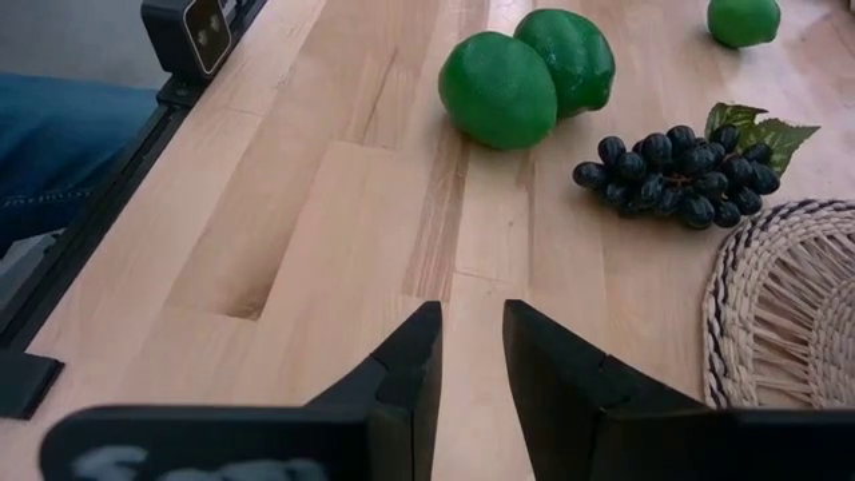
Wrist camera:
check: width of the green lime near column 497, row 88 < 0.11 meters?
Answer: Yes
